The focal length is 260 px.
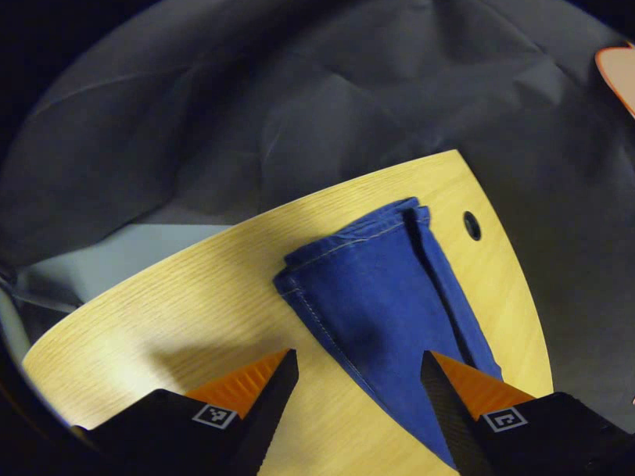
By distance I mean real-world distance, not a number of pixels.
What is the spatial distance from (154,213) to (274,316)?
2.823ft

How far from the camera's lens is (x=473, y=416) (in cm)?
5.7

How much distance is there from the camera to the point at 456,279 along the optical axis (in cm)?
29.7

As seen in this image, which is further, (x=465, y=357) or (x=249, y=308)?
(x=465, y=357)

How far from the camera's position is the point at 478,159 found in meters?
0.448

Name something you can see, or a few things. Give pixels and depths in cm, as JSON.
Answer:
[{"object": "flat jeans", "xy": [382, 309], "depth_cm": 22.4}]

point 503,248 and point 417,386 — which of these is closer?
point 417,386

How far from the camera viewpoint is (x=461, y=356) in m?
0.257

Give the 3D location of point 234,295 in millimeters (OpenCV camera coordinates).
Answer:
(-63, 47, 174)

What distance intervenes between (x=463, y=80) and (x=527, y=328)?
0.662 meters

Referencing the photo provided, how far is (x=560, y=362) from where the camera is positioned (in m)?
0.404

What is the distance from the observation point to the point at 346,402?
174mm

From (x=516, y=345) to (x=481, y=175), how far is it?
44.2 cm

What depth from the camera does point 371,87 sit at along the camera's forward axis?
450mm

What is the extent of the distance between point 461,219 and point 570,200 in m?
0.267

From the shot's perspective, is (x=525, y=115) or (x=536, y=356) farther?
(x=536, y=356)

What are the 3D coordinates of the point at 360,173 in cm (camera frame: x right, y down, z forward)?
(10.8, -19.1, 62.6)

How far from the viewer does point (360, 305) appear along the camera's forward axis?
215mm
